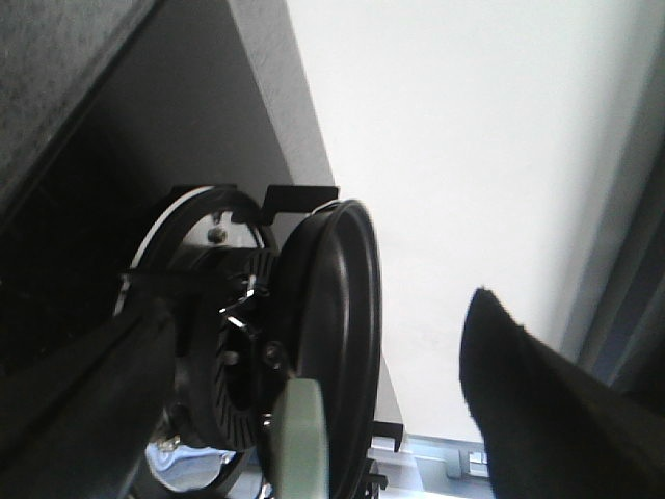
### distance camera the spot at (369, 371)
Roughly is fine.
35 cm from the camera.

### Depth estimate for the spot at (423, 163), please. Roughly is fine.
It's 51 cm away.

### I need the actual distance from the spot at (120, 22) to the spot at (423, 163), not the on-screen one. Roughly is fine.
Approximately 34 cm.

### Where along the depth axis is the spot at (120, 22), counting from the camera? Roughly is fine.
About 23 cm.

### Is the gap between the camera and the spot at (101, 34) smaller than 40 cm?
Yep.

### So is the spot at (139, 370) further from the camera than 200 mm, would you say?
Nope.

